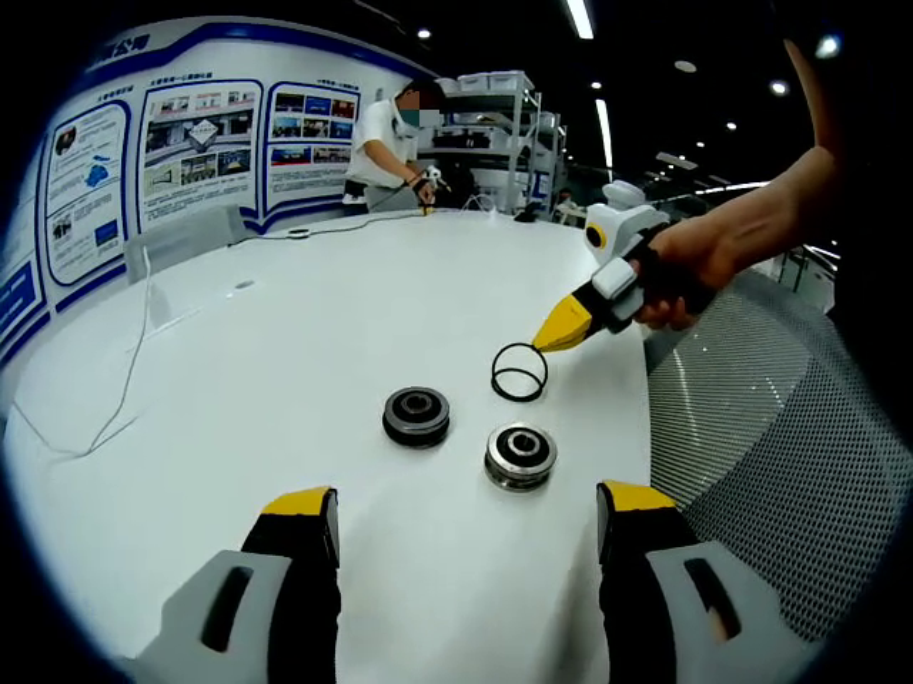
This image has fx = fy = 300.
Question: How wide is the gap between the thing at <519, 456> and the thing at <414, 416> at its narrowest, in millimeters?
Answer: 28 mm

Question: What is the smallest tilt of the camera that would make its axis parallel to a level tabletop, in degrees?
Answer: 30 degrees

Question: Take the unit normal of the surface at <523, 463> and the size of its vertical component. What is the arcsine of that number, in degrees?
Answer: 76 degrees

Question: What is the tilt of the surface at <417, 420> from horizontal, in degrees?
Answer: 13 degrees

